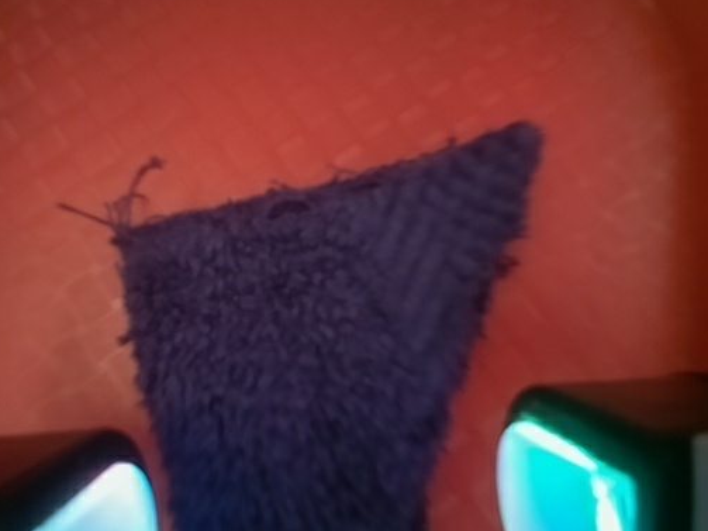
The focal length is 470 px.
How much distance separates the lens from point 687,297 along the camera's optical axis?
0.310ft

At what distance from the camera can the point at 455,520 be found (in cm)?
8.4

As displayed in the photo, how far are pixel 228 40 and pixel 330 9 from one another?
0.02 m

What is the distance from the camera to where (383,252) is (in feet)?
0.29

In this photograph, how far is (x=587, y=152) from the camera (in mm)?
101

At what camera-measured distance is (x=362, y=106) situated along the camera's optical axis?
0.10 metres

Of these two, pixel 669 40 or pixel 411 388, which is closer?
pixel 411 388

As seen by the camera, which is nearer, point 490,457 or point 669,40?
point 490,457

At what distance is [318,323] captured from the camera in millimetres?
86

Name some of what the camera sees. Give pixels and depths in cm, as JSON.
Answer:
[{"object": "cloth", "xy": [313, 371], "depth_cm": 8.5}]

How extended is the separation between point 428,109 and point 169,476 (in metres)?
0.09

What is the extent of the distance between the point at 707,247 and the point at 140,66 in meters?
0.13

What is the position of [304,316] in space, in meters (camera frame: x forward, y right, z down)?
(0.086, -0.009, 0.009)

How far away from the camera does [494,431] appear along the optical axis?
0.09 meters

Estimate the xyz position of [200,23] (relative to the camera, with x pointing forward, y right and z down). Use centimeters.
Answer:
(10.3, -3.4, -5.4)

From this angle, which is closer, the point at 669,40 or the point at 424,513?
the point at 424,513

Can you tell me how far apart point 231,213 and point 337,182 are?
22 mm

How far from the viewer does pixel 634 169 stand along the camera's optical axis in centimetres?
10.1
